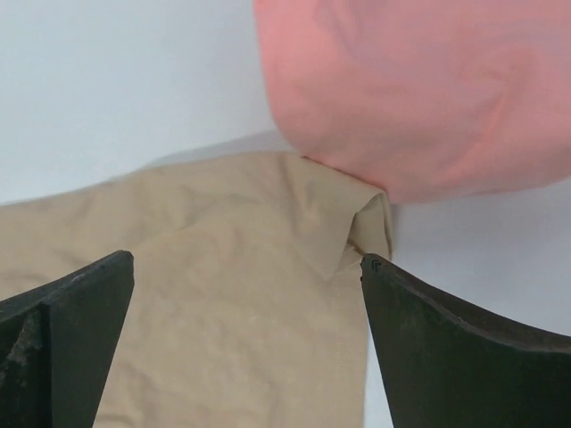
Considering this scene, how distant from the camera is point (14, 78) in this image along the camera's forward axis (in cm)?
35.7

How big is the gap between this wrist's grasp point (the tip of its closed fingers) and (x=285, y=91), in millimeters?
130

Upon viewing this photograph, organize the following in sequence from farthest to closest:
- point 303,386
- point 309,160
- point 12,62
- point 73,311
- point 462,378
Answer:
point 12,62 → point 303,386 → point 309,160 → point 73,311 → point 462,378

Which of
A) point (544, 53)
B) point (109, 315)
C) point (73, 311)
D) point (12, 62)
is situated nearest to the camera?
point (73, 311)

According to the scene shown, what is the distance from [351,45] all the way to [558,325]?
27.3 cm

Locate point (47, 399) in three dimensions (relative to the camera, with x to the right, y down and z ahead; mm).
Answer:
(-56, 44, 87)

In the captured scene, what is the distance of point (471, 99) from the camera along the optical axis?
221 mm

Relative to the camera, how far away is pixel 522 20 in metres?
0.234

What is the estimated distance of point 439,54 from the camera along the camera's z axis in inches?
9.23

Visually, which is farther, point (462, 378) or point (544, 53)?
point (544, 53)

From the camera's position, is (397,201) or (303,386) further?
(303,386)

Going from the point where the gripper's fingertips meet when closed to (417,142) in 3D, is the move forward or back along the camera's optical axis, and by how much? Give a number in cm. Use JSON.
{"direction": "forward", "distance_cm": 8.4}

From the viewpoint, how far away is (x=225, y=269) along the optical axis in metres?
0.332

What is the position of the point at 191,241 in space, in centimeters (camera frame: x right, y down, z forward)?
(-8.3, 2.4, 33.6)

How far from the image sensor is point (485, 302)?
0.322m

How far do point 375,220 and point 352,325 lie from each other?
9.2 centimetres

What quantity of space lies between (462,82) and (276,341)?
234 mm

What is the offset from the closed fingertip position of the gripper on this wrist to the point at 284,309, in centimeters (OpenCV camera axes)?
(1.4, 6.3, 17.9)

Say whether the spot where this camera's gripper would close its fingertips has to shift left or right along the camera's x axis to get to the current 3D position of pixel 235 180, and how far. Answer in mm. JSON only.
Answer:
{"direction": "left", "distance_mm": 29}

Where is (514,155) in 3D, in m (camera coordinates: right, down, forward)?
(0.128, -0.033, 0.223)

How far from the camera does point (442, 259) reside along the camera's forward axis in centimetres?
32.7

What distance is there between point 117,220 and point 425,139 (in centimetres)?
26.2

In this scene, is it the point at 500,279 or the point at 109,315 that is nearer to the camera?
the point at 109,315

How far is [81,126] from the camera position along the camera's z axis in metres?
0.350

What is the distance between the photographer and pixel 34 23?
36.1 cm

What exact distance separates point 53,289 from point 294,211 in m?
0.229

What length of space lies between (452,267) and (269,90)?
20.8 centimetres
